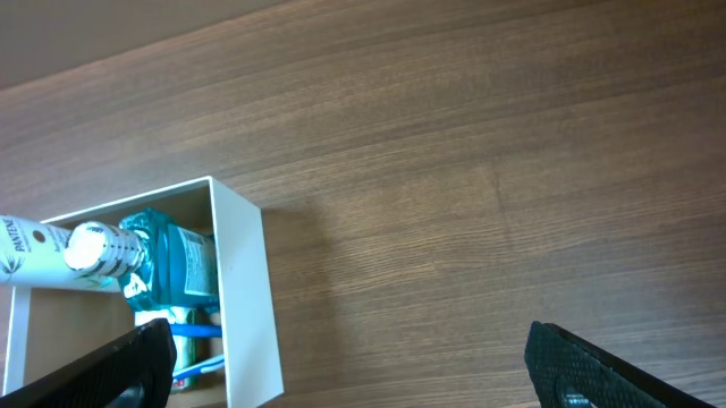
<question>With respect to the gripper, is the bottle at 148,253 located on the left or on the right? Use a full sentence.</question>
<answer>Relative to my fingers, the bottle at 148,253 is on my left.</answer>
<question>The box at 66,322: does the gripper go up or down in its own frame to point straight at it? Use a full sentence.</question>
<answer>For pointing at the box at 66,322, the required vertical shift in the gripper's frame is down.</answer>
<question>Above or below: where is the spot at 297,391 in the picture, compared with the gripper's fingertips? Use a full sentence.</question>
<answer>In the picture, the spot at 297,391 is below the gripper's fingertips.</answer>
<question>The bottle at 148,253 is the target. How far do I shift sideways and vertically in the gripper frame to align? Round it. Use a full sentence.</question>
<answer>The sideways and vertical offset from the gripper's axis to the bottle at 148,253 is 15 cm to the left and 7 cm down.</answer>
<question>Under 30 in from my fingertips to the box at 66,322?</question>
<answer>Yes</answer>
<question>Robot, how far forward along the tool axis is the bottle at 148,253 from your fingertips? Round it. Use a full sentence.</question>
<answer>In the gripper's forward direction, the gap from the tips to the bottle at 148,253 measures 14 cm.</answer>
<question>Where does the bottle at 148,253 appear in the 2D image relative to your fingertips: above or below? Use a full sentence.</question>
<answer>The bottle at 148,253 appears above the fingertips in the 2D image.</answer>
